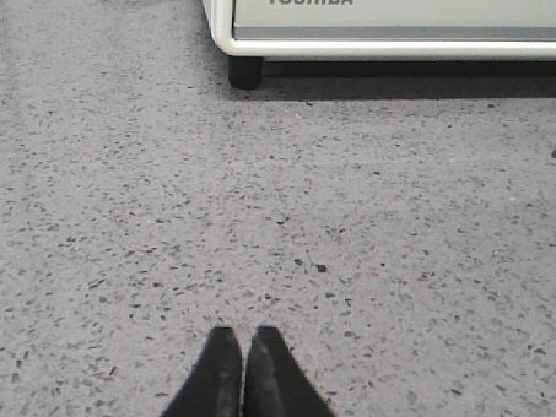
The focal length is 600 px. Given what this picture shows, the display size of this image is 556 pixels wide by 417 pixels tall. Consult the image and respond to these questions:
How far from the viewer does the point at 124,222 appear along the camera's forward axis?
0.220 metres

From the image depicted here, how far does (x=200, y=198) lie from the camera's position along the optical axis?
0.770 feet

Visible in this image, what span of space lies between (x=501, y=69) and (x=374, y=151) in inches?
4.69

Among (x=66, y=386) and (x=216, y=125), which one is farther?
(x=216, y=125)

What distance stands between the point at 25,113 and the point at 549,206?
23.1 cm

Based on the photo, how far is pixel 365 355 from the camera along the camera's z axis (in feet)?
0.581

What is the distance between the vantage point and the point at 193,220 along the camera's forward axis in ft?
0.732

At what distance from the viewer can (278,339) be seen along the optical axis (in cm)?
10.7

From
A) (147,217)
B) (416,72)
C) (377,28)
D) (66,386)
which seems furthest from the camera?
(416,72)

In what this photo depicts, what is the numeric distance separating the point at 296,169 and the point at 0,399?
0.465 ft

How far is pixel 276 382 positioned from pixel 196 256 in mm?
120

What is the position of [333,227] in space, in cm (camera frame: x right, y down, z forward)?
(2.0, 0.7, 22.3)

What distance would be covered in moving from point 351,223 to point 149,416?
10.3cm

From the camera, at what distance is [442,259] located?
21.1 cm

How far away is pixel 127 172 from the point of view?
24.7 centimetres

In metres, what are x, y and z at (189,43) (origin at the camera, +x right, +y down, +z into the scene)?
(-0.055, -0.102, 0.370)

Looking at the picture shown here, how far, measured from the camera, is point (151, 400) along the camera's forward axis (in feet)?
0.527

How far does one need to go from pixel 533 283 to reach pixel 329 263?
0.066 m

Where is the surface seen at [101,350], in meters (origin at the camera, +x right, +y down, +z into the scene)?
(-0.051, 0.041, 0.173)

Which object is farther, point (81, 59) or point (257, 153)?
point (81, 59)

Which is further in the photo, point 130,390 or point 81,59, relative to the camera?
point 81,59

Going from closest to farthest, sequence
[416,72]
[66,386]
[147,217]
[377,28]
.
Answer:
[66,386] → [147,217] → [377,28] → [416,72]

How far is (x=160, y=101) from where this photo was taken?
30.2cm
